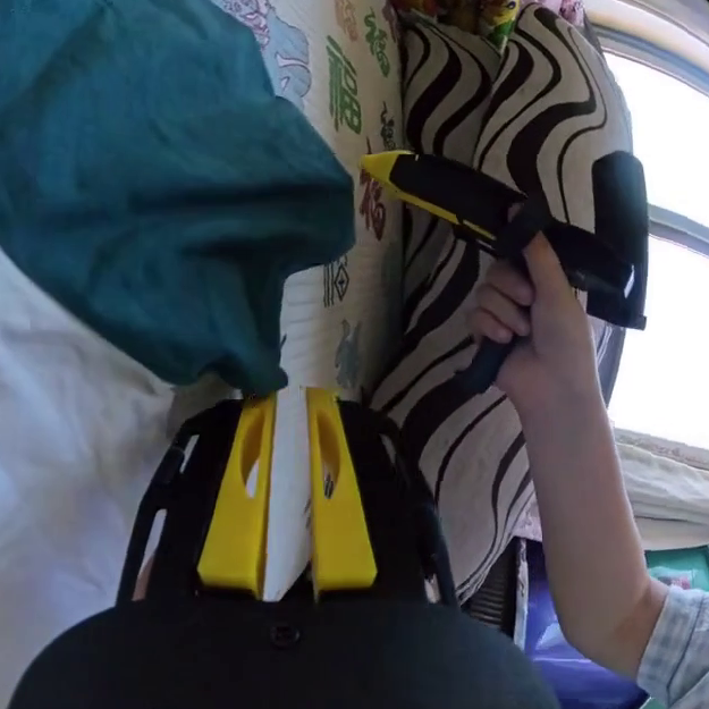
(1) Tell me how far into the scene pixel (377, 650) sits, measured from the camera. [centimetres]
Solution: around 3.9 cm
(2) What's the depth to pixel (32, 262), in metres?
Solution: around 0.058 m
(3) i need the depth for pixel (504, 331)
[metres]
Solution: around 0.199 m
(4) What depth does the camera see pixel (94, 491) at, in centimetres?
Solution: around 8.4 cm
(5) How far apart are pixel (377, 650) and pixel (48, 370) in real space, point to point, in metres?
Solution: around 0.113 m
